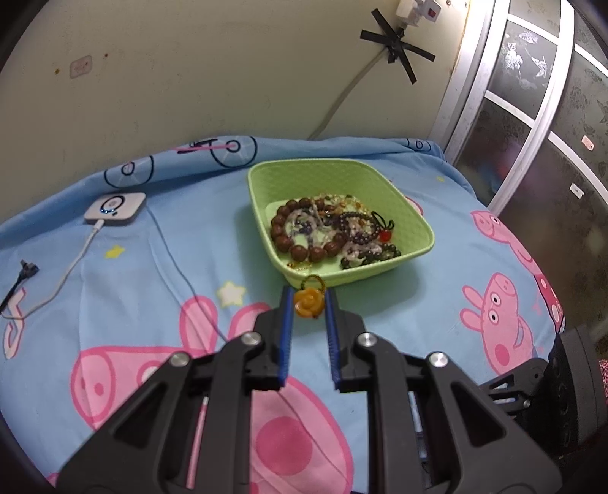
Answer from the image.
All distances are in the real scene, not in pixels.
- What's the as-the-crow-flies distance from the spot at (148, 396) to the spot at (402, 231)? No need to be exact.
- 27 centimeters
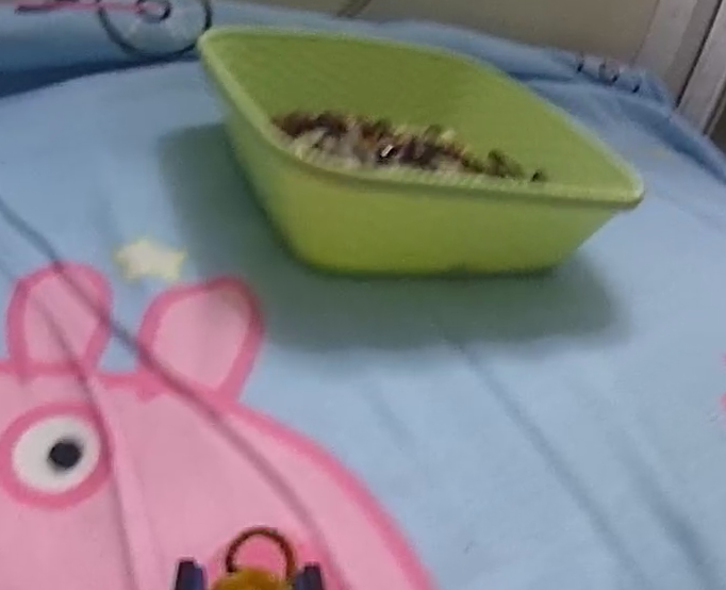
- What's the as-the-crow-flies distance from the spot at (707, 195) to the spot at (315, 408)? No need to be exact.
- 43 centimeters
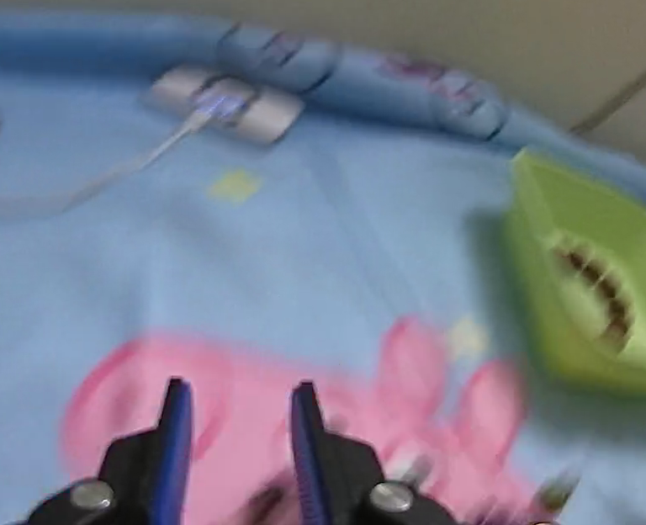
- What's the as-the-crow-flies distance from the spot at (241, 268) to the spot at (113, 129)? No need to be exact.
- 13 centimeters
